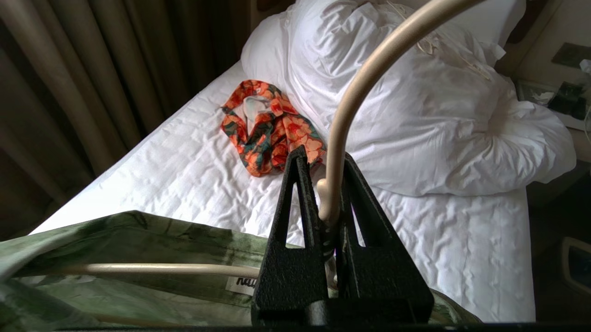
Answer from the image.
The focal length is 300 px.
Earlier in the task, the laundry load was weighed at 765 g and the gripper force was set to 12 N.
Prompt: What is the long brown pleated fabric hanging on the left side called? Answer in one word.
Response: Curtain

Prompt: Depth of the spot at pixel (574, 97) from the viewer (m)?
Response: 1.33 meters.

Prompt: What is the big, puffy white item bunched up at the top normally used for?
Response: It is used to cover a person and keep them warm while they sleep.

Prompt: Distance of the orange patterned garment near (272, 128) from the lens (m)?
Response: 0.87 meters.

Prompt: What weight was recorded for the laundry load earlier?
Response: It was 765 g.

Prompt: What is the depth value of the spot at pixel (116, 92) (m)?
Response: 1.44 meters.

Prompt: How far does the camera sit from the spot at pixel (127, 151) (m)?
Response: 1.61 meters.

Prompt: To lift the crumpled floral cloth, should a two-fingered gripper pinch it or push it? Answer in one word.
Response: Pinch

